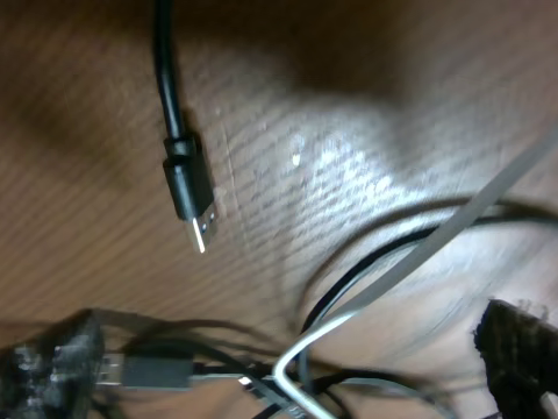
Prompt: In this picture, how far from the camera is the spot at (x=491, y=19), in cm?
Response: About 9.1 centimeters

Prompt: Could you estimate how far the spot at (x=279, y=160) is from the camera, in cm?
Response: About 11.4 centimeters

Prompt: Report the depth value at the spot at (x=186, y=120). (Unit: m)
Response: About 0.109 meters

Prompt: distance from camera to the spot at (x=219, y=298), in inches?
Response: About 5.9 inches

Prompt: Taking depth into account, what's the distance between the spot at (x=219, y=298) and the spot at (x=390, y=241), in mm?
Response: About 69 millimeters

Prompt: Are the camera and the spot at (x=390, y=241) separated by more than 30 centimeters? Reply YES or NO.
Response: NO

